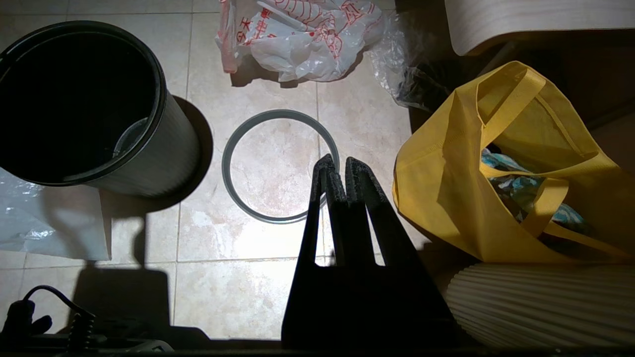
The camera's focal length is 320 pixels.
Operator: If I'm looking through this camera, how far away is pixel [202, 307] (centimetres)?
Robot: 65.8 centimetres
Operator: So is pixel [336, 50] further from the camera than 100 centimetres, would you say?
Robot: nope
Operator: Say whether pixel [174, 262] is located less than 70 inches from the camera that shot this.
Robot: yep
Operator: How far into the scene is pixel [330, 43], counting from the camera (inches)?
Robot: 29.6 inches
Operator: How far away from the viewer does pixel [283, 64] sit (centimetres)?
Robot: 70.1 centimetres
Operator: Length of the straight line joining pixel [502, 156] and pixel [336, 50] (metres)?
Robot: 0.453 metres
